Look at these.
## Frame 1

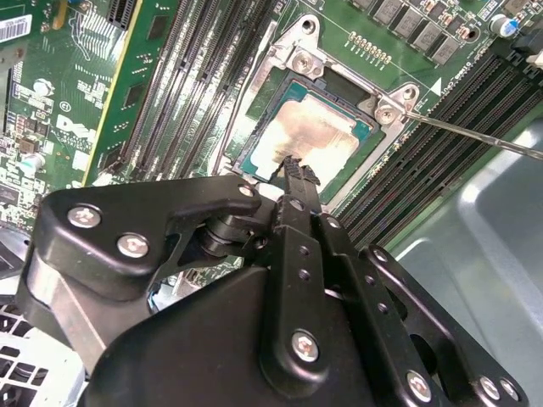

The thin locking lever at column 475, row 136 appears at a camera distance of 11.7 cm.
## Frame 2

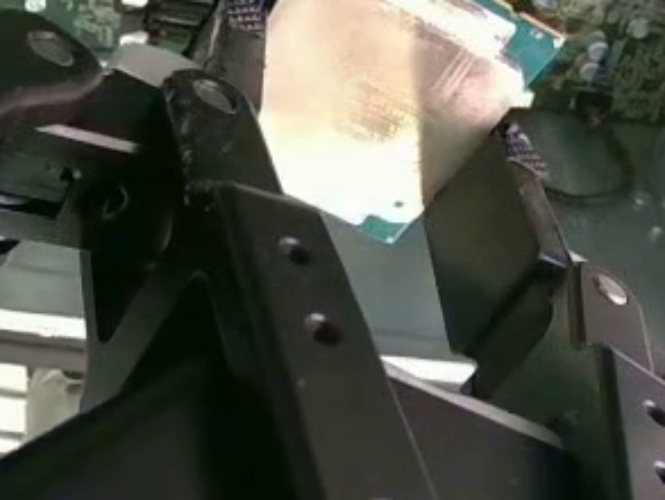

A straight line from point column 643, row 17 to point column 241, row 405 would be 30.5 cm long.
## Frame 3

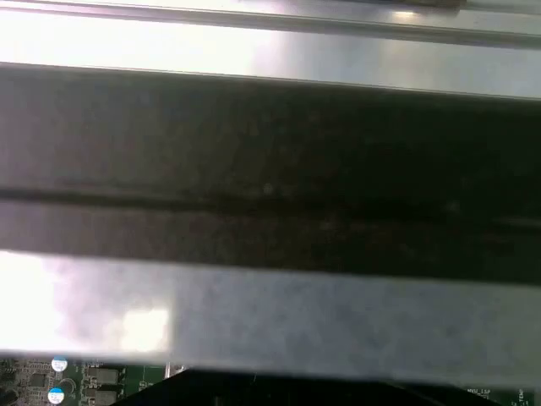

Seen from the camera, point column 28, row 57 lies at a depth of 19.9 cm.
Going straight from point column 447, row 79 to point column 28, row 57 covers 25.5 cm.
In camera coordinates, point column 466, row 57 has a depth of 20.5 cm.
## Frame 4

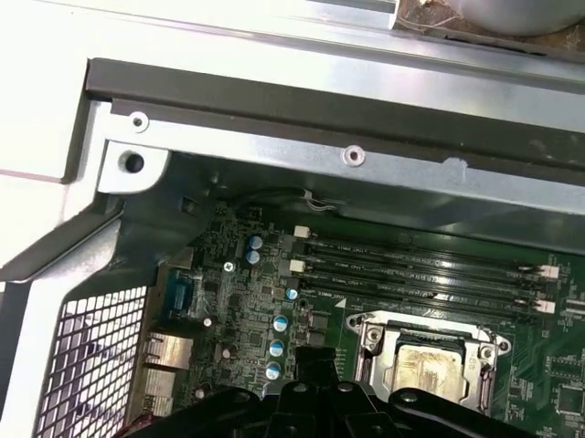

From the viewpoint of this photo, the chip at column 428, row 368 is 21.4 cm away.
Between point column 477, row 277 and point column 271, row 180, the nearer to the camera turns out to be point column 271, row 180.
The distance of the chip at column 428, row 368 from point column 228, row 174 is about 16.3 cm.
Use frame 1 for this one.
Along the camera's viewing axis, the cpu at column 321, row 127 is 15.8 cm out.
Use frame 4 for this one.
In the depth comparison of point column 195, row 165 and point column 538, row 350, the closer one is point column 195, row 165.
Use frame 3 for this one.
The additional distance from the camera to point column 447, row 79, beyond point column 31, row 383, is 3.9 cm.
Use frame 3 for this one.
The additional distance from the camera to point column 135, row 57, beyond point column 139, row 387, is 3.7 cm.
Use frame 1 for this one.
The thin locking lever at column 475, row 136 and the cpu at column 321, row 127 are 6.4 cm apart.
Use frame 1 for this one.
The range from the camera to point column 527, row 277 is 14.0 cm.
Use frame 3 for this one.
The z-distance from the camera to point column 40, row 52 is 19.9 cm.
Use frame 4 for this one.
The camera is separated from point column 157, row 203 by 11.7 cm.
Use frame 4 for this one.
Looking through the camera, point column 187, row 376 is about 22.2 cm away.
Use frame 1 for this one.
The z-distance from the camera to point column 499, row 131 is 16.2 cm.
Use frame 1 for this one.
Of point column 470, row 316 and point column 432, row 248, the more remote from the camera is point column 432, row 248.
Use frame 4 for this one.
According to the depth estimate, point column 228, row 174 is 15.5 cm from the camera.
